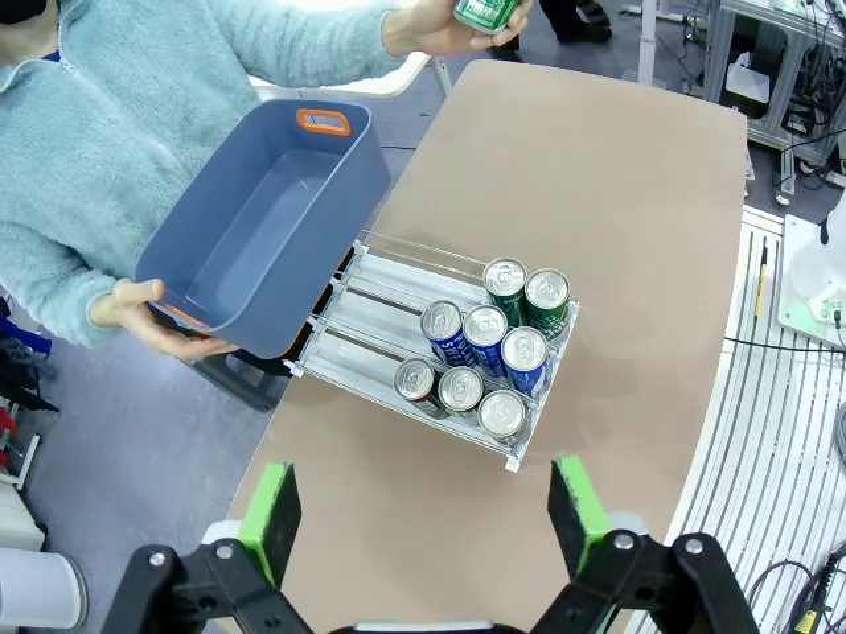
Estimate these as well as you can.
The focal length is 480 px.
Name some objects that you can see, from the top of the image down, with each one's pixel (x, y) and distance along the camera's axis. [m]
- blue soda can: [440, 322], 0.553 m
- white metal rack: [369, 324], 0.731 m
- blue soda can: [485, 326], 0.535 m
- blue soda can: [525, 350], 0.512 m

